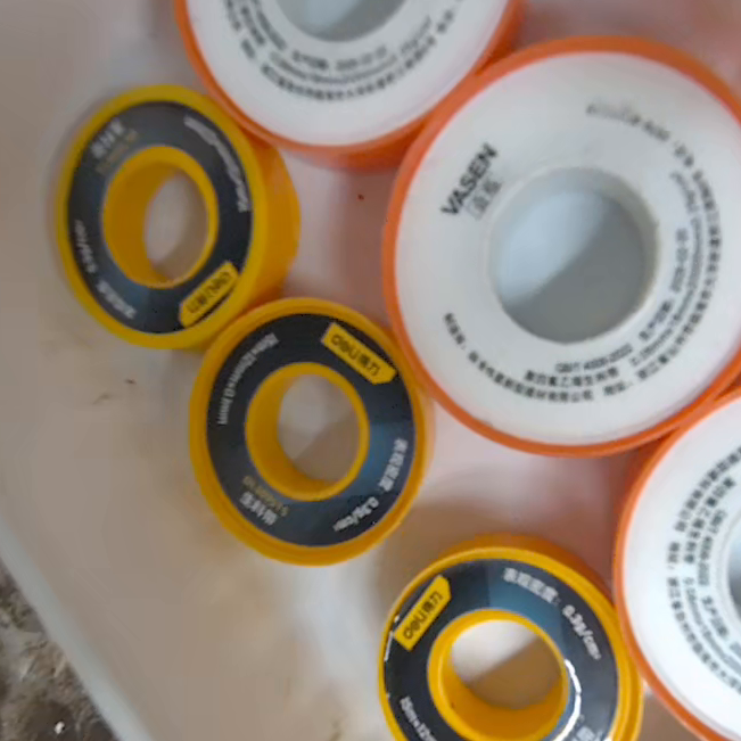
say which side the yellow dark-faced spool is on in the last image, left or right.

left

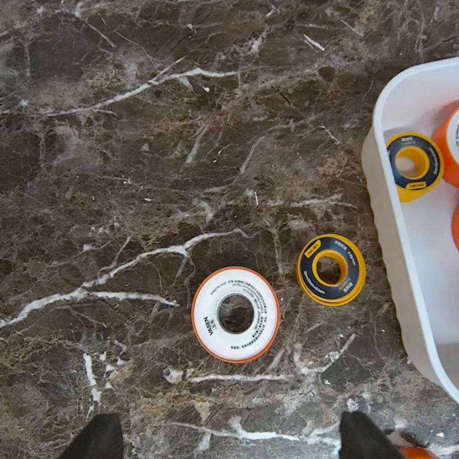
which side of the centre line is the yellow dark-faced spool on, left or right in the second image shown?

right

